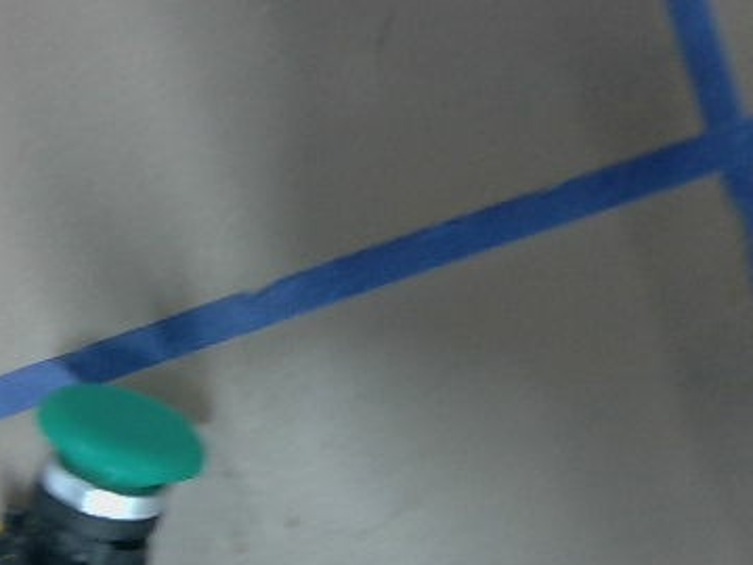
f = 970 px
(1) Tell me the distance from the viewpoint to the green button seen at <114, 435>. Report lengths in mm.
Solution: 209 mm
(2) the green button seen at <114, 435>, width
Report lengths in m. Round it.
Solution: 0.04 m
